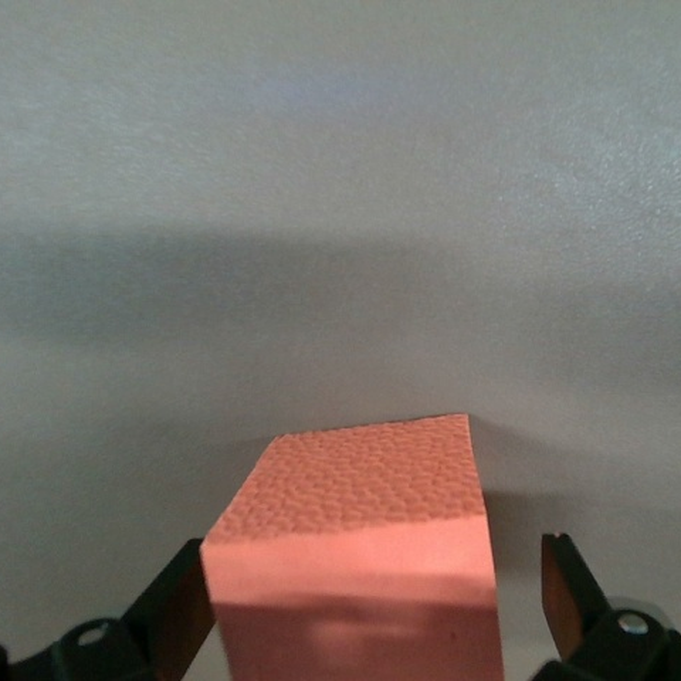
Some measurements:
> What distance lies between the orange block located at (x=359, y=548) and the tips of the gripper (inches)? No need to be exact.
Approximately 2 in.
